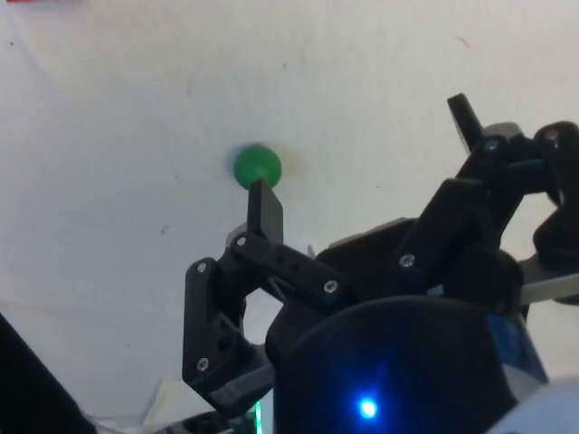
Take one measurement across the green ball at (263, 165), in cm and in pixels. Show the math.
Real size ≈ 4.1 cm
Opposite edges: (234, 167), (280, 165)
Size in the image = sqrt((280 - 234)^2 + (167 - 165)^2) = 46 px
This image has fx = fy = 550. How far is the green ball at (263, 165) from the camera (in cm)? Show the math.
Depth = focal length * real size / size in the image = 550 * 4.1 / 46 = 49.0 cm
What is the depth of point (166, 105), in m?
0.477
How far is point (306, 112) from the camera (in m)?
0.490
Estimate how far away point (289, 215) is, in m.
0.573
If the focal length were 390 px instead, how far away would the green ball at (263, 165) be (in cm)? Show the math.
Depth = focal length * real size / size in the image = 390 * 4.1 / 46 = 34.8 cm
